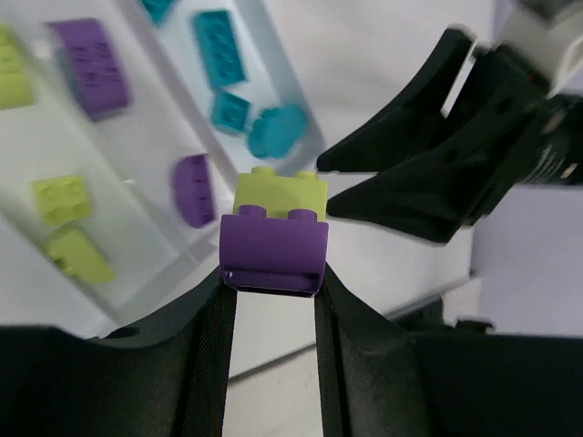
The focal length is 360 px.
Query: Are the camera and the spot at (120, 227) separated by more than 8 inches? Return a boolean.
Result: True
Query: Distance from camera: which is greater, the spot at (43, 193) or the spot at (182, 271)?
Result: The spot at (182, 271)
Query: Could you check if the spot at (569, 318) is closer to the camera than 10 inches? Return a boolean.
Result: False
Query: i need the depth for the spot at (307, 342)
No need to be exact. Write numbers in words.
Result: Nineteen inches
Query: Is the spot at (253, 302) further back in the scene than the spot at (527, 62)? Return a boolean.
Result: True
Query: In the actual world, the spot at (307, 342) is how far from the spot at (569, 318)? No need to be exact. Write numbers in words.
Result: Twenty-three inches
